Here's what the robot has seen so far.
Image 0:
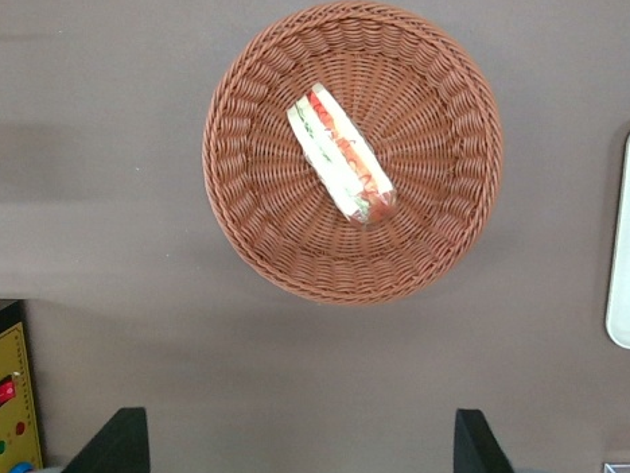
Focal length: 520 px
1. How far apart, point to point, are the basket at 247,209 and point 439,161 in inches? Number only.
8.2
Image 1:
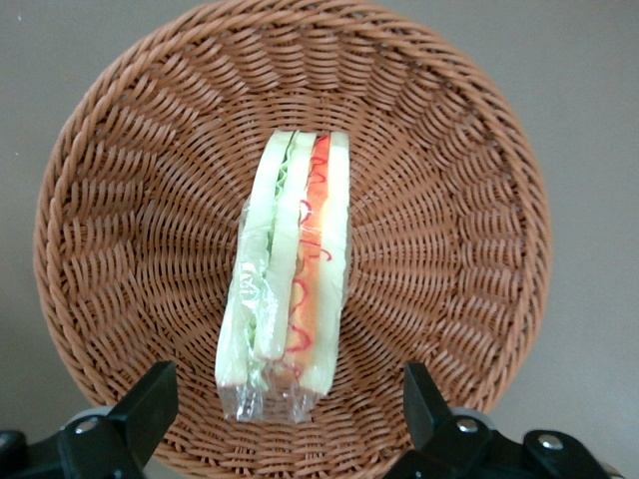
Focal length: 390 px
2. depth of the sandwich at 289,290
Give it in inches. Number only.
6.5
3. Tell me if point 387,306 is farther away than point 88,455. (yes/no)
Yes
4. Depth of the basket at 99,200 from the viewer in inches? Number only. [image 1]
8.9
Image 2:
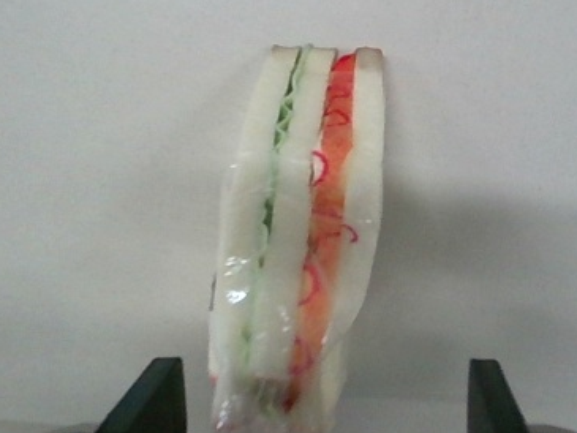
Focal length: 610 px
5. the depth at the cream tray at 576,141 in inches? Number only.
9.9
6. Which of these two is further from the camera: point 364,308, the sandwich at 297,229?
point 364,308
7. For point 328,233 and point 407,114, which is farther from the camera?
point 407,114
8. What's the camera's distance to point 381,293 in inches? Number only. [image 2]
10.7
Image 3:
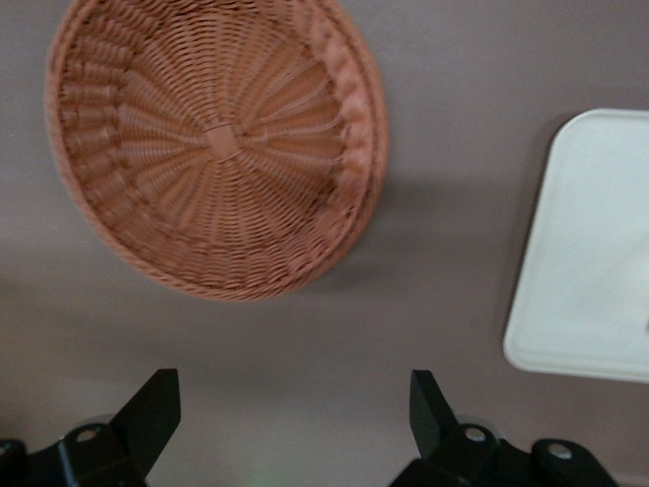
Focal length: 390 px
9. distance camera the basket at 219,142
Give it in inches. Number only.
14.6
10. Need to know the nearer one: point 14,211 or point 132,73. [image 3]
point 132,73
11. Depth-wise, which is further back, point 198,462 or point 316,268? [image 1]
point 198,462
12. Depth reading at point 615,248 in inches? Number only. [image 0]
22.3
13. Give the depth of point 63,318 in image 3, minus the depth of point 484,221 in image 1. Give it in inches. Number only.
9.0
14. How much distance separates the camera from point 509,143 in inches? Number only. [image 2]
9.9
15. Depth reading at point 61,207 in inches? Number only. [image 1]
8.2
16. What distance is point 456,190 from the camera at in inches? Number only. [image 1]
10.0
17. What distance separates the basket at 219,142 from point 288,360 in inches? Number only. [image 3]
10.0
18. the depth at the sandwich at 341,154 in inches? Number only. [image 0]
18.4
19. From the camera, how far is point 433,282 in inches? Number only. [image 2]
10.6
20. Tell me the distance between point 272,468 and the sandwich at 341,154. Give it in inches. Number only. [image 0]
16.2
